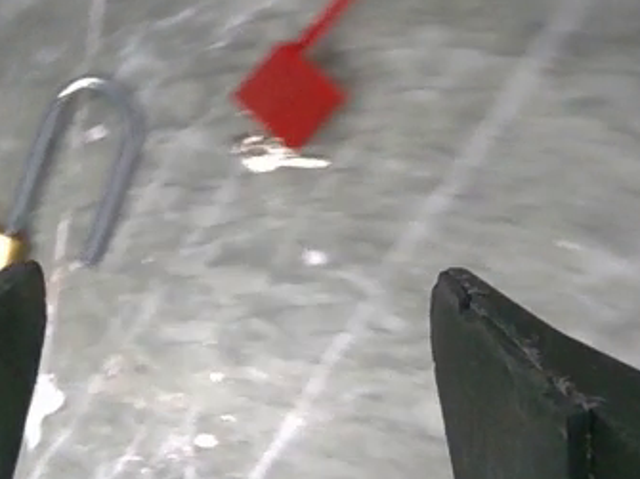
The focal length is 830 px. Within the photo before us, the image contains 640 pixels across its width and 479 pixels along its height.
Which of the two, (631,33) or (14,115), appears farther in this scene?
(14,115)

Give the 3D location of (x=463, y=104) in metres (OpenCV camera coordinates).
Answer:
(0.054, -0.052, 0.319)

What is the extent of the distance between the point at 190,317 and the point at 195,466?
66 mm

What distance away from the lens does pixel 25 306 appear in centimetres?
13.7

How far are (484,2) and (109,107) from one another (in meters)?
0.164

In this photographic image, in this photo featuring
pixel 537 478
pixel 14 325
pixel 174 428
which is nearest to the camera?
pixel 537 478

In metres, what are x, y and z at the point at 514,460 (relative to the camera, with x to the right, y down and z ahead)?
(0.023, 0.026, 0.103)

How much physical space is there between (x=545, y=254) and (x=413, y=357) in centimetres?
6.5

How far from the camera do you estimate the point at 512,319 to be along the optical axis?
4.54 inches

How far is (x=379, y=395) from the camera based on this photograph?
34.1 centimetres

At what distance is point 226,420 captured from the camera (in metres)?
0.360

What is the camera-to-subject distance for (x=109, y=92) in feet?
1.169

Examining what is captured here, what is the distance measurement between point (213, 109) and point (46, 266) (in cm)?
10.8

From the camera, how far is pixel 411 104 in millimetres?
324

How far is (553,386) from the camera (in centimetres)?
9.2

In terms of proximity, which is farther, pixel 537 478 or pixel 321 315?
pixel 321 315

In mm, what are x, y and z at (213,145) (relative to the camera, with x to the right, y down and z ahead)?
(-46, -40, 347)

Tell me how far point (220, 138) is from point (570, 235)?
14.4cm

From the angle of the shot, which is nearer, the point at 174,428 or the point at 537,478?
the point at 537,478

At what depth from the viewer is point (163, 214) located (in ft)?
1.169

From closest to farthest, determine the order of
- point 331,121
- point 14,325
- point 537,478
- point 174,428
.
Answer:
point 537,478 < point 14,325 < point 331,121 < point 174,428

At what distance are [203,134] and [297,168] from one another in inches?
1.71

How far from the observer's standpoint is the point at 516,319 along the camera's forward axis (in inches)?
4.55
